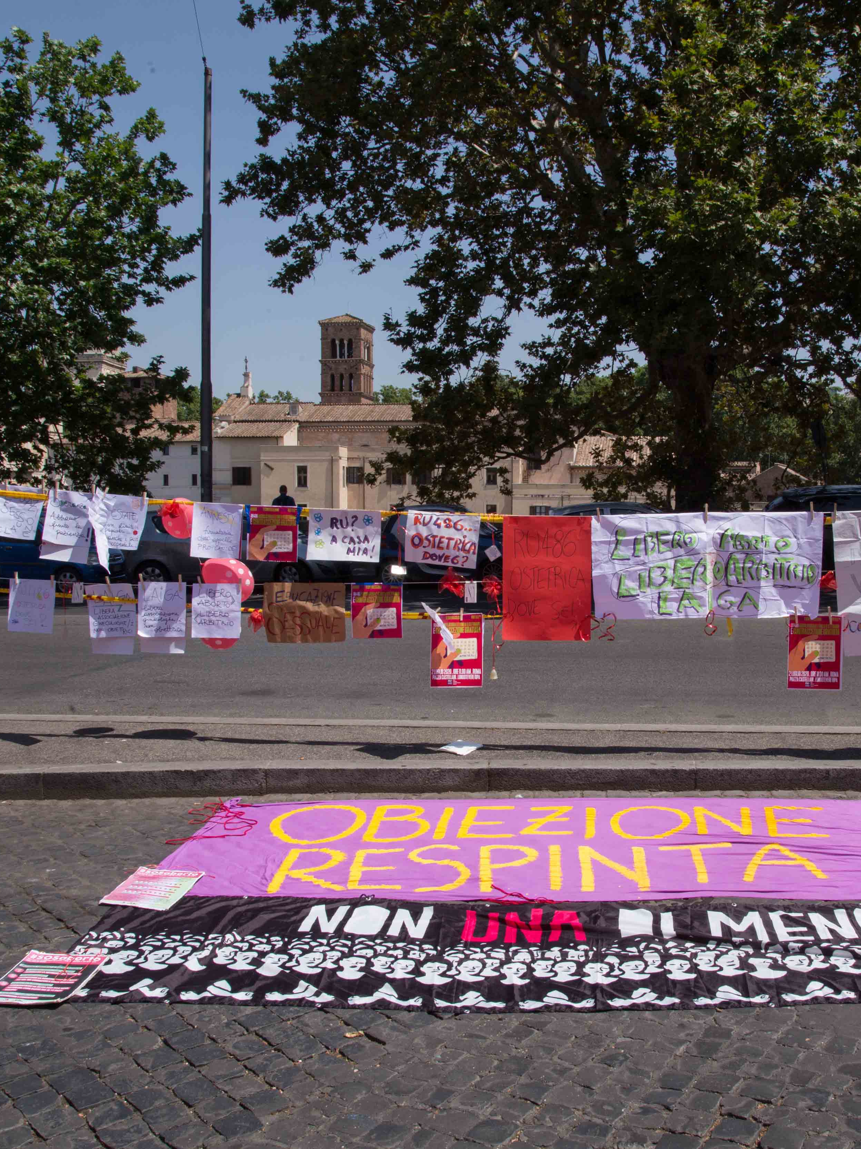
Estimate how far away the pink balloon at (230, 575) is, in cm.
784.4
